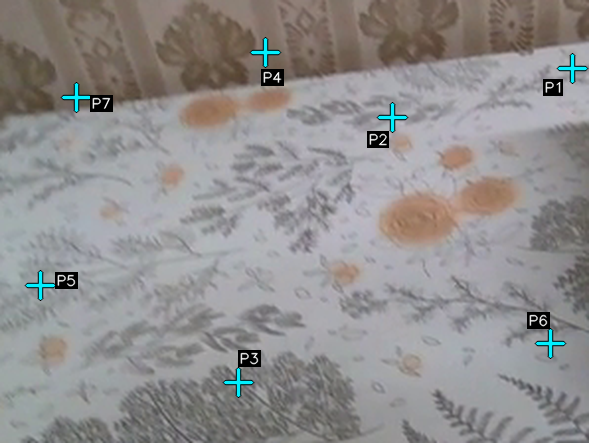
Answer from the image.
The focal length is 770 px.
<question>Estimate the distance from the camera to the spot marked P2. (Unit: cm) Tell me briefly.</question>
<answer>Roughly 48.2 cm from the viewpoint.</answer>
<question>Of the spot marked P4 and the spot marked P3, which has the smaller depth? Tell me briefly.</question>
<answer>Should be the spot marked P3.</answer>
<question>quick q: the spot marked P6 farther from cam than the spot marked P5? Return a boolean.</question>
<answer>false</answer>
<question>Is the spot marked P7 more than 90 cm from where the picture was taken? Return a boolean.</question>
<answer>false</answer>
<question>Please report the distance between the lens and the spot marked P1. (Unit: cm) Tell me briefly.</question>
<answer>48.7 cm.</answer>
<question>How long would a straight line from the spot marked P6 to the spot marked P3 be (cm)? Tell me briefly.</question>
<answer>Straight line: 14.2 cm.</answer>
